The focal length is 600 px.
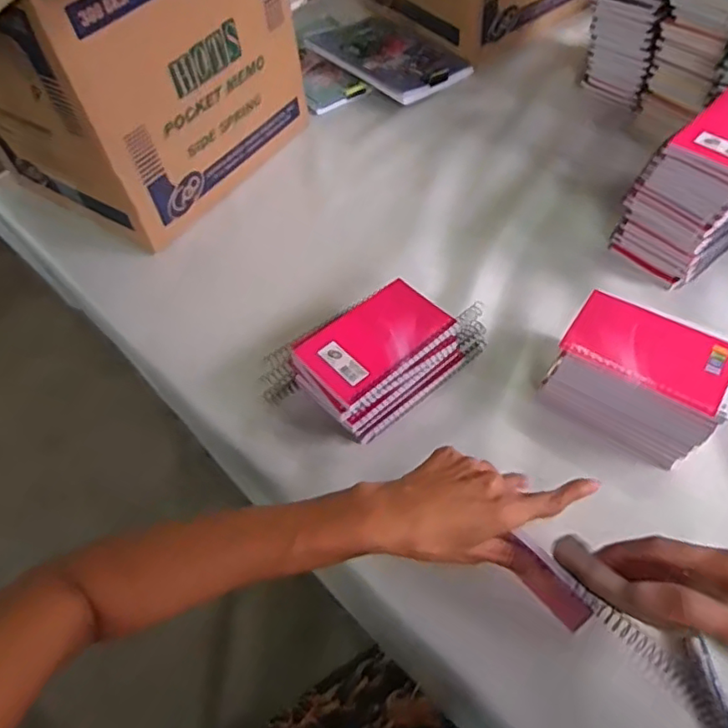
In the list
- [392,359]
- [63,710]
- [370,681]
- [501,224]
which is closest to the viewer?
[392,359]

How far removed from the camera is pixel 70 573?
0.382m

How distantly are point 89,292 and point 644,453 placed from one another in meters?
0.645

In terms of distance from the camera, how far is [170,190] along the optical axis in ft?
2.287

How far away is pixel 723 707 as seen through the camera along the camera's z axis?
1.322 ft

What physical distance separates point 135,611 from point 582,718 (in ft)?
1.063

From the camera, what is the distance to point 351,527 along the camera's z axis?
38.8cm

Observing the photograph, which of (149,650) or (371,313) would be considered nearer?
(371,313)

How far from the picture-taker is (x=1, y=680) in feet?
1.000

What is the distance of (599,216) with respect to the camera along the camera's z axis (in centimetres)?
70.2

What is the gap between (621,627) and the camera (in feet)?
1.424

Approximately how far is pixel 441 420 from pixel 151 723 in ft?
3.867

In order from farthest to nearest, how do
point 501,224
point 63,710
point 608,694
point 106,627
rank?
1. point 63,710
2. point 501,224
3. point 608,694
4. point 106,627

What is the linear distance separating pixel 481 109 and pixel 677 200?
0.362 meters

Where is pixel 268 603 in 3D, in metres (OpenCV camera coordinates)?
(-0.214, 0.540, 1.349)

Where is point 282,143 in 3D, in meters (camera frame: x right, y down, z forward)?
(-0.111, -0.303, 0.816)

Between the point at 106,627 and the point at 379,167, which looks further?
the point at 379,167

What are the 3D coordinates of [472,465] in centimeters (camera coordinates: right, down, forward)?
(7.7, 7.1, 41.9)

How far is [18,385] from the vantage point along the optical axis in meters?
1.667

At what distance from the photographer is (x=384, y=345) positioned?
53.9 centimetres

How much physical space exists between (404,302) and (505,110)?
1.443ft

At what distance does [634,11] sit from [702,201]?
0.346 metres

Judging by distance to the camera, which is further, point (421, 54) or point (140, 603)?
point (421, 54)
